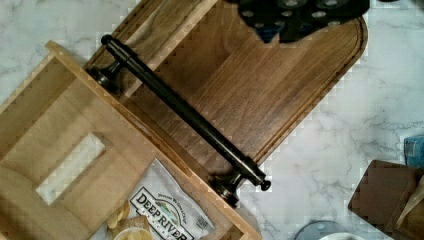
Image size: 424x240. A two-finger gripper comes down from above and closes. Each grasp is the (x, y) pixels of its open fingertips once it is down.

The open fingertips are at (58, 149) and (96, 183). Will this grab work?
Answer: Yes

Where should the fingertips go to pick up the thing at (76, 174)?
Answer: [[64, 154], [90, 178]]

